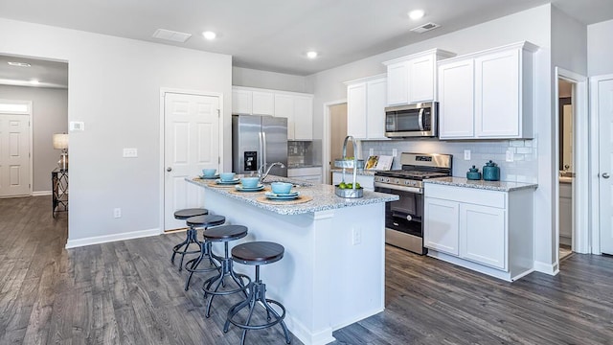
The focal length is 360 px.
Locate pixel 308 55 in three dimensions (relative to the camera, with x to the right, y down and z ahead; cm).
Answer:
(4, -178, 541)

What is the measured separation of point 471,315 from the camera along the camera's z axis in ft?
8.62

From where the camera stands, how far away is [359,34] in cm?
440

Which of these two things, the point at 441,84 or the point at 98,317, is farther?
the point at 441,84

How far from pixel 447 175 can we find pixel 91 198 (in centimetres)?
445

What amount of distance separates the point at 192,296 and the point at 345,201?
5.30ft

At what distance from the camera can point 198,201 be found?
5344 mm

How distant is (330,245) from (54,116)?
902 cm

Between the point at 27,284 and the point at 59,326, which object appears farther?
the point at 27,284

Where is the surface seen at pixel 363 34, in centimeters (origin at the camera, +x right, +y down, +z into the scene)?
(70, -171, 440)

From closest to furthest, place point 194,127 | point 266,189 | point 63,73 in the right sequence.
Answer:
point 266,189, point 194,127, point 63,73

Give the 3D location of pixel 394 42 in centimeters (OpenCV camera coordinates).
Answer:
(116, -172, 474)

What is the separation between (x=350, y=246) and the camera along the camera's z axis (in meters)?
2.46

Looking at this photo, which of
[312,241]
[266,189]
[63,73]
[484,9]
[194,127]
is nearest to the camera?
[312,241]

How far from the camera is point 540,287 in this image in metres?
3.18

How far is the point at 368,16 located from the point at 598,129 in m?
2.87

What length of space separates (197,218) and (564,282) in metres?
3.43

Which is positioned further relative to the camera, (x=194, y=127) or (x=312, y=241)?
(x=194, y=127)

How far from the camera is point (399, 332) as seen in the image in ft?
7.89

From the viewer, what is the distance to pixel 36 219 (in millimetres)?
5957

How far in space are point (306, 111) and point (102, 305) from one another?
480 centimetres

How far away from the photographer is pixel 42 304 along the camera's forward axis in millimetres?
2820

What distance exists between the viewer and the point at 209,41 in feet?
15.5
